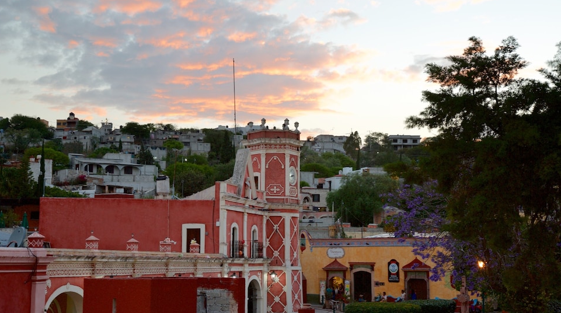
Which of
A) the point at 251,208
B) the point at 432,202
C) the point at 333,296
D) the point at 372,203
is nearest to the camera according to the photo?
the point at 432,202

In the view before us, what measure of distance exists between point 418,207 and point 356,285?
19760 mm

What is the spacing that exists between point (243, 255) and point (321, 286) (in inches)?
467

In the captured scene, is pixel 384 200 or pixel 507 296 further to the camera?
pixel 384 200

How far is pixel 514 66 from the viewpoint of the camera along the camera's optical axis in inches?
676

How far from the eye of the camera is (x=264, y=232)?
34.5m

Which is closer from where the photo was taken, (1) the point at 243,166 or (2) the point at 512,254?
(2) the point at 512,254

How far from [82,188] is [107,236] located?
4826cm

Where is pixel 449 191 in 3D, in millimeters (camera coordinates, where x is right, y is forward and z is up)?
(4450, 17855, -932)

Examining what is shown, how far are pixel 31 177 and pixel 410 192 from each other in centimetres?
4409

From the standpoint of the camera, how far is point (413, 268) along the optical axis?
3931 cm

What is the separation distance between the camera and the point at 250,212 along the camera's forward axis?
3248cm

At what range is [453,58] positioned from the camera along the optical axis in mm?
17823

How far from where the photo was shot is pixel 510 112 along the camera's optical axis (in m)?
16.5

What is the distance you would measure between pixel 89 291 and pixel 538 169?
406 inches

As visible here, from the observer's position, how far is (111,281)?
37.1 ft

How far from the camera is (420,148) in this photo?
18735mm

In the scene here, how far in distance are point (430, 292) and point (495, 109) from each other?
24.3 metres

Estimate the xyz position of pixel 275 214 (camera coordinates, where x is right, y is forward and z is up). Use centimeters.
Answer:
(-27, 3494, -299)

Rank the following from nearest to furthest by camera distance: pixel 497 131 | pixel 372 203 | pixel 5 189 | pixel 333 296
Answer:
pixel 497 131, pixel 333 296, pixel 5 189, pixel 372 203

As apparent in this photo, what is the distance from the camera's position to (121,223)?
27554 mm

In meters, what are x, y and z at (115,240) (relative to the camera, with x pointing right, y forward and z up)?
(-6.64, 27.32, -3.37)

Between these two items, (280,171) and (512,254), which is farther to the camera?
(280,171)
